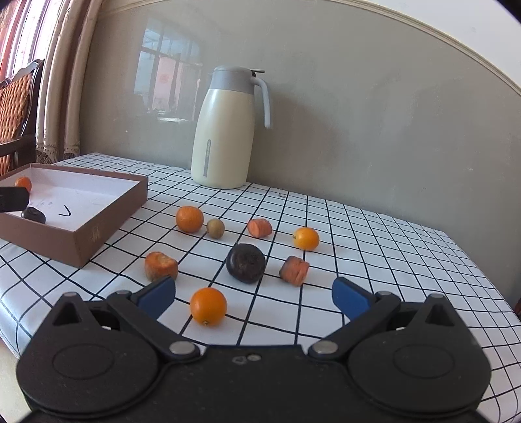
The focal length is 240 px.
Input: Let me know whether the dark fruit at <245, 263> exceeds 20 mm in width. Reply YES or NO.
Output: YES
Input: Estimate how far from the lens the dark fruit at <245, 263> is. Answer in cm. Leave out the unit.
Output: 24.8
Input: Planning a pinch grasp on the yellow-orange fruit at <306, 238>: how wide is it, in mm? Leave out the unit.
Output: 37
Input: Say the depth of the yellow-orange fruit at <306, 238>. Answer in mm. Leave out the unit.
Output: 327
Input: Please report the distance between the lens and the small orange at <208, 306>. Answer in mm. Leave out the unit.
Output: 184
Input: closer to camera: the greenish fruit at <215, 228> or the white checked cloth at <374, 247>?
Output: greenish fruit
